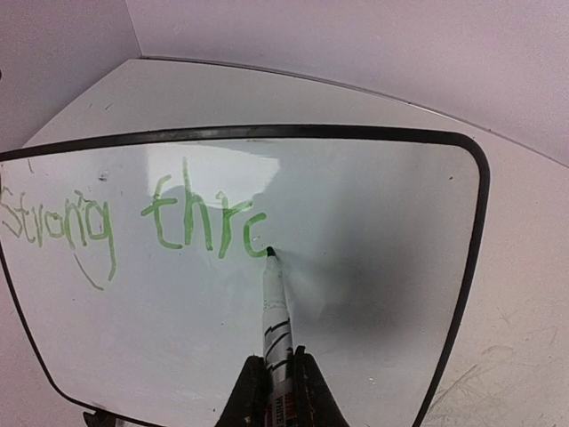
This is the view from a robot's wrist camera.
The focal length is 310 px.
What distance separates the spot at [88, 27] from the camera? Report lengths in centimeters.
Roughly 53.5 centimetres.
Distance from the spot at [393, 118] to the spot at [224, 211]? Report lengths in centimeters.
About 38.6 centimetres.
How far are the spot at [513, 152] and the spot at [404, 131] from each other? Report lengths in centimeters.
41.5 centimetres
